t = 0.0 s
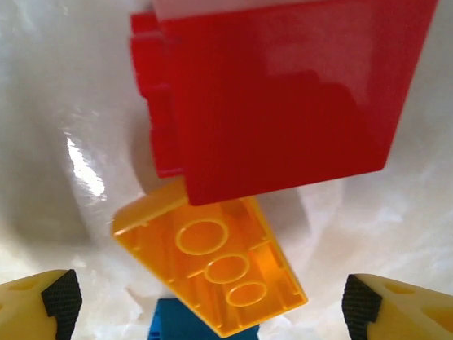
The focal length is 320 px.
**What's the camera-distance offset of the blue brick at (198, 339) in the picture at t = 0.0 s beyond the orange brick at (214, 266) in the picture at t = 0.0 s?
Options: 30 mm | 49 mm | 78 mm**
30 mm

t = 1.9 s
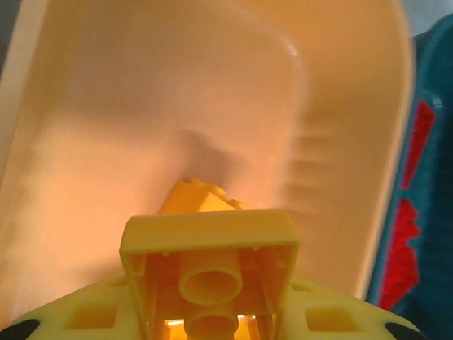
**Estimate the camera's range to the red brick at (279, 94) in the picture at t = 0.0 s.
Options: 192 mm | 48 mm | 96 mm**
48 mm

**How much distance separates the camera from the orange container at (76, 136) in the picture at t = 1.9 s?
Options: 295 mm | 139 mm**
139 mm

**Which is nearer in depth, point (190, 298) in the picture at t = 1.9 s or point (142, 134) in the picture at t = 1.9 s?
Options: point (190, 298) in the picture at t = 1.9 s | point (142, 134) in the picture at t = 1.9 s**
point (190, 298) in the picture at t = 1.9 s

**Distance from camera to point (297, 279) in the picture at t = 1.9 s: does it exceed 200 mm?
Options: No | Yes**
No

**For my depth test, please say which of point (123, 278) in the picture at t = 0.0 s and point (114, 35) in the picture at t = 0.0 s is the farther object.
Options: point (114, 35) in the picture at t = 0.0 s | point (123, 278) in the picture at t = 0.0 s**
point (123, 278) in the picture at t = 0.0 s

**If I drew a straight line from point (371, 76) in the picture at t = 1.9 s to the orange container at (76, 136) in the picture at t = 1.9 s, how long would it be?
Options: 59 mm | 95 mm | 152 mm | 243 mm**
152 mm

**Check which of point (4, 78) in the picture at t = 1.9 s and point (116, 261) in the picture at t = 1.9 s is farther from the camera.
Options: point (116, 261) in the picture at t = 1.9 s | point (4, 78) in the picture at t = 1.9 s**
point (116, 261) in the picture at t = 1.9 s

